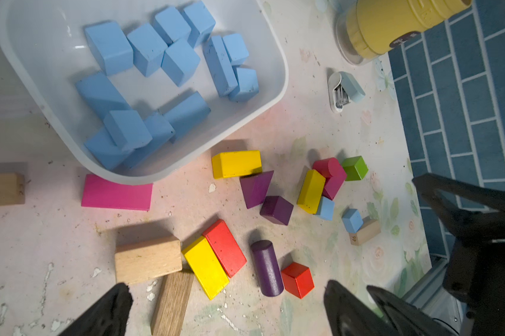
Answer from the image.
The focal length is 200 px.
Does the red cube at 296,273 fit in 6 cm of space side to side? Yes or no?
Yes
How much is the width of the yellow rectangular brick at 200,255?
2.9 cm
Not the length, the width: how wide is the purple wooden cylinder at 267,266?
2.9 cm
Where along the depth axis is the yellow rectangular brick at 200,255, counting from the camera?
22.5 cm
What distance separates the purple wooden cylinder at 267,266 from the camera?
24.8 cm
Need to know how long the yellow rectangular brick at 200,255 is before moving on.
6.3 cm
